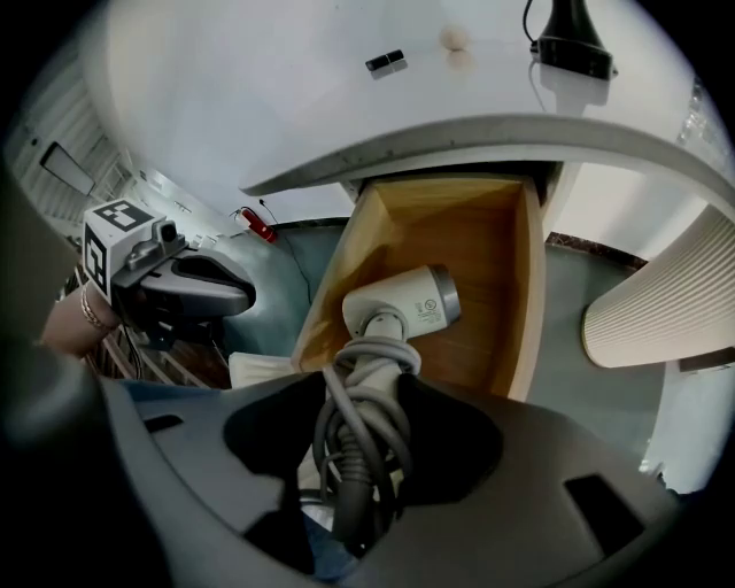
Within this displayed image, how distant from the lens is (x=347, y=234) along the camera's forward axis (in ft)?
0.75

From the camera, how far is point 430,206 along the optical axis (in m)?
0.23

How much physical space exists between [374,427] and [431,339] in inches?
5.74

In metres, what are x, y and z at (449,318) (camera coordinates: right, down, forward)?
(0.071, 0.025, 0.141)

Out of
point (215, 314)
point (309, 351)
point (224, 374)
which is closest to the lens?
point (215, 314)

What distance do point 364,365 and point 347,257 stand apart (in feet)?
0.52

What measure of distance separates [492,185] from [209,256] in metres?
0.34

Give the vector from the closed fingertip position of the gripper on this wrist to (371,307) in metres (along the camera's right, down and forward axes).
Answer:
(0.010, -0.038, 0.042)

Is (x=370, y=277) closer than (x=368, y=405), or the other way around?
(x=368, y=405)

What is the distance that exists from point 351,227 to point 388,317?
0.14 m

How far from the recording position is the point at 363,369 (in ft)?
0.32

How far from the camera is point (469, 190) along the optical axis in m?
0.19

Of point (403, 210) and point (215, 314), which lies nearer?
point (215, 314)

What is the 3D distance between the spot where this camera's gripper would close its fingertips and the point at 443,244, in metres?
0.20

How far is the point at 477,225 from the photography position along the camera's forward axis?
0.21 metres

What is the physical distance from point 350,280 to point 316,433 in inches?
7.34

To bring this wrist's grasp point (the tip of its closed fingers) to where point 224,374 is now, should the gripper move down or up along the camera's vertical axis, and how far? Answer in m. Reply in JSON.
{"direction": "down", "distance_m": 0.464}

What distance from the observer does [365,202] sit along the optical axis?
236mm

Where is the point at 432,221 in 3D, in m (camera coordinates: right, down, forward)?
(0.100, -0.107, 0.251)

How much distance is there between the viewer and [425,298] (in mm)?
139

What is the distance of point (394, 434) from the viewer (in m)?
0.07

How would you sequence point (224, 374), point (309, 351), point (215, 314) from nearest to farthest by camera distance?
point (215, 314)
point (309, 351)
point (224, 374)

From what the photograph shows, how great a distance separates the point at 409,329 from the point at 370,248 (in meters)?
0.15

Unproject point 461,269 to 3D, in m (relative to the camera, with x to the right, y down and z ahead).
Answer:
(0.121, -0.026, 0.209)

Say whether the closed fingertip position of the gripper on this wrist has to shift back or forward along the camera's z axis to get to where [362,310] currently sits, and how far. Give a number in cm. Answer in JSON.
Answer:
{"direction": "forward", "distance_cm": 4.3}

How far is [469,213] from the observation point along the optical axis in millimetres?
215

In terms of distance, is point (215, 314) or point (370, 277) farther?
point (370, 277)
